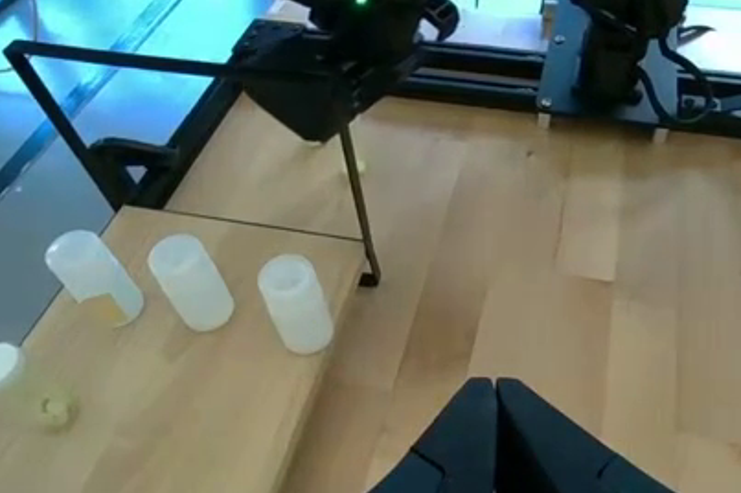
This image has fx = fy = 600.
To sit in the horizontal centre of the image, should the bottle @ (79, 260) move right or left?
right
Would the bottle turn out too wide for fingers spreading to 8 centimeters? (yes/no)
no
